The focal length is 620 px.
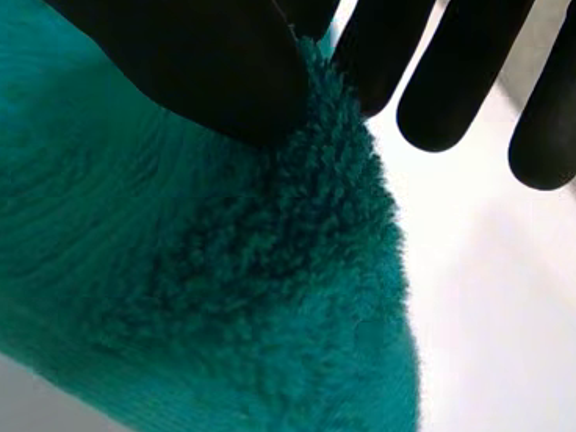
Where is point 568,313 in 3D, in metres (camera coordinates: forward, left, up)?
(0.449, -0.210, -0.074)

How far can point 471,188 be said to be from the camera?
46.0 centimetres

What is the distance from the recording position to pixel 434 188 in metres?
0.422

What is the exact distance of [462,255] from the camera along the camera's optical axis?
396 millimetres

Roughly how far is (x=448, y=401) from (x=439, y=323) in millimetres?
44

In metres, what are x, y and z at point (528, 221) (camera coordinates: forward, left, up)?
(0.495, -0.199, -0.005)

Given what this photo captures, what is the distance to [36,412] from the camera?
22.4cm

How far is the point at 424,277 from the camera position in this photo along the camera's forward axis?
1.179ft

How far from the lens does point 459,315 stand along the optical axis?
0.361m

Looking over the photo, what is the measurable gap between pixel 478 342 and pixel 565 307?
13.4 cm

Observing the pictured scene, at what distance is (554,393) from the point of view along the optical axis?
1.245 feet

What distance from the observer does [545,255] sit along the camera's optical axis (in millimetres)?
478

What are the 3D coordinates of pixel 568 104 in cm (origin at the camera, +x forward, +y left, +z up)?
(11.2, -5.4, 2.1)

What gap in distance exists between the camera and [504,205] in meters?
0.480
